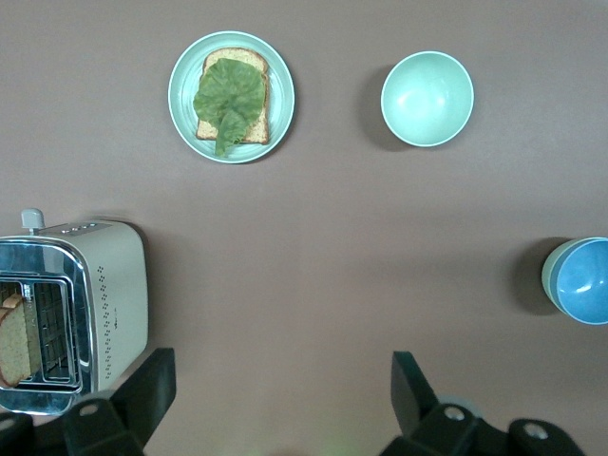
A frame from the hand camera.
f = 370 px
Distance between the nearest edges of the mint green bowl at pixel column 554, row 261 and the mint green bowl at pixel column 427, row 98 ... 9.9 inches
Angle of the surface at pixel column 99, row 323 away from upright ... 4 degrees
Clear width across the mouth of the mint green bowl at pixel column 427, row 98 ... 4.9 inches
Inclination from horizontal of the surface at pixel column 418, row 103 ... 0 degrees
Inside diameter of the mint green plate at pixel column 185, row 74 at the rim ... 7.4 inches
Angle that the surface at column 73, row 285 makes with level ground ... 5 degrees
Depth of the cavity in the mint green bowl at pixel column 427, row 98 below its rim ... 1.8 inches
